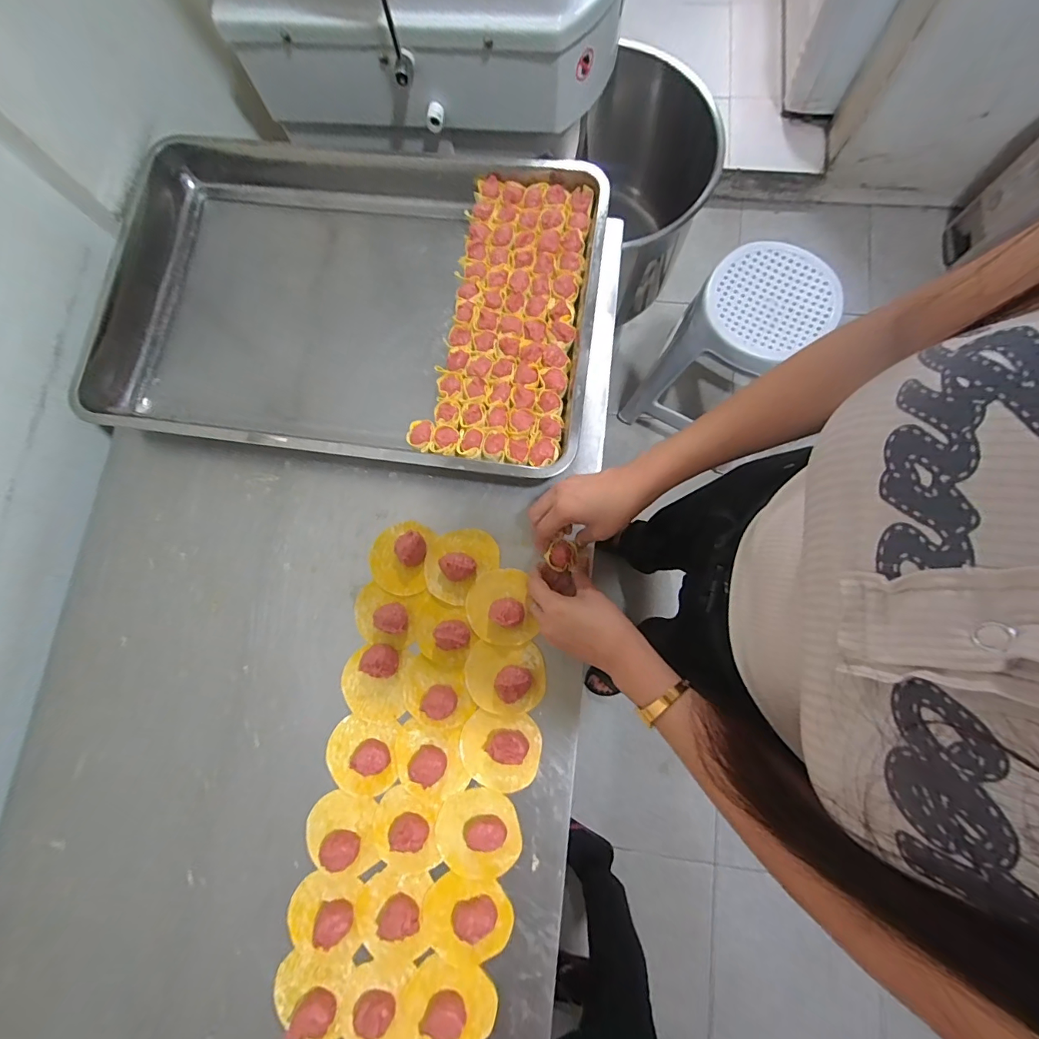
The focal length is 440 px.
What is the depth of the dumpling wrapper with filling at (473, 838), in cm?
43.9
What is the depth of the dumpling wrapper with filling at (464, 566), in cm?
48.9
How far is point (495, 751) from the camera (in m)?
0.44
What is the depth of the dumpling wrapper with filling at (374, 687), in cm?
47.0
